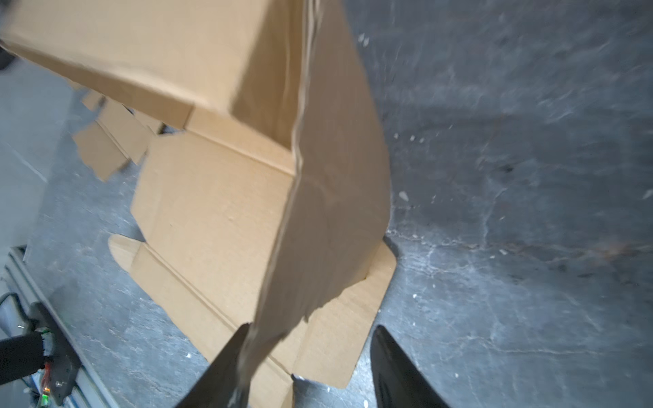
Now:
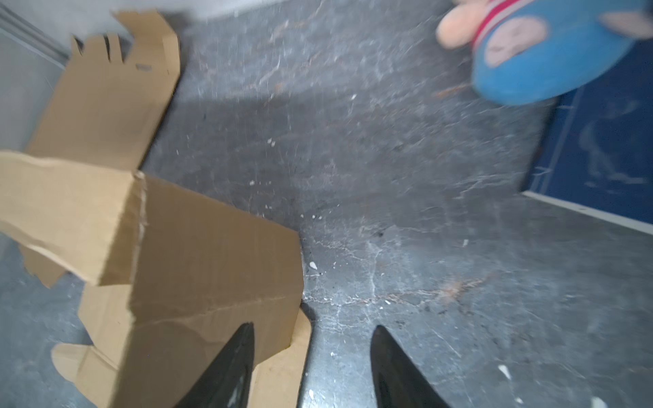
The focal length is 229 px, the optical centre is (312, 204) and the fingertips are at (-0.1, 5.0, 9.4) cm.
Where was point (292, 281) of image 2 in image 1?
[384, 203]
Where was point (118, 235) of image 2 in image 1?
[263, 32]
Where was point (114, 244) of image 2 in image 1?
[255, 46]
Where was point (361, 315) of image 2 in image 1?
[461, 260]
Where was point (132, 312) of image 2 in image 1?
[299, 151]
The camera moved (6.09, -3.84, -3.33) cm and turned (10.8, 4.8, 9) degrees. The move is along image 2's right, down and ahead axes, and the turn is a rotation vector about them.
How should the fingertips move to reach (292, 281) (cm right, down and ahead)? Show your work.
Match in image 1: (384, 203)
Lens distortion: small
Without the rotation = (384, 203) rotated by (-10.8, -4.8, -9) degrees = (367, 236)
Disparity in x = 367 - 292 = 75 px
Pixels from centre = 367 - 312 = 55 px
Depth = (focal length * move right - pixels from centre * move ahead) / disparity = (229 * 6.09 - 55 * (-3.33)) / 75 = (1394.61 - (-183.15)) / 75 = 1577.76 / 75 = 21.0 cm
Right of the camera ~ -1.8 cm
Down from the camera ~ 6.6 cm
From the fingertips = (right, down, depth) - fingertips = (-1.8, 6.6, 21.0) - (-0.1, 5.0, 9.4) = (-1.7, 1.6, 11.6) cm
Between the fingers? no
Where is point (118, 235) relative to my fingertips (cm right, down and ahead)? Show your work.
Match in image 1: (263, 32)
Lens distortion: small
Without the rotation = (263, 32) rotated by (-10.8, -4.8, -9) degrees = (228, 98)
Disparity in y = 98 - 235 = -137 px
Pixels from centre = 98 - 204 = -106 px
Depth = (focal length * move down - pixels from centre * move ahead) / disparity = (229 * (-3.84) - (-106) * (-3.33)) / (-137) = (-879.36 - 352.98) / (-137) = -1232.34 / (-137) = 9.0 cm
Right of the camera = (x - centre x) * depth / focal length = (118 - 312) * 9.0 / 229 = -7.6 cm
Down from the camera = (y - centre y) * depth / focal length = (235 - 204) * 9.0 / 229 = 1.2 cm
From the fingertips = (right, down, depth) - fingertips = (-7.6, 1.2, 9.0) - (-0.1, 5.0, 9.4) = (-7.5, -3.8, -0.4) cm
Between the fingers? no
